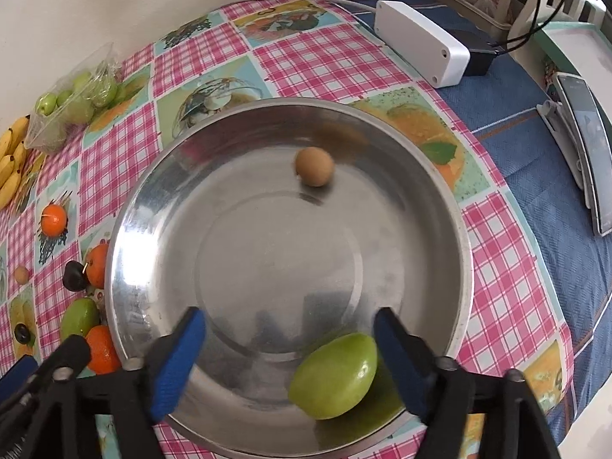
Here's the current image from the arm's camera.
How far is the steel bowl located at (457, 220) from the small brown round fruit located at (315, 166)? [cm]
Around 9.4 cm.

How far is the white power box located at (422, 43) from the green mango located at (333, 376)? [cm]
Around 26.9 cm.

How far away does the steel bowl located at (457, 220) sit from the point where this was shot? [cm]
Around 12.4 cm.

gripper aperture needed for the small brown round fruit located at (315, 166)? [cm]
Around 2.7 cm.

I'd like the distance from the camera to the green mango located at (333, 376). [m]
Around 0.114 m.

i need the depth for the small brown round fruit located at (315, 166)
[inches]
Around 6.5 in.

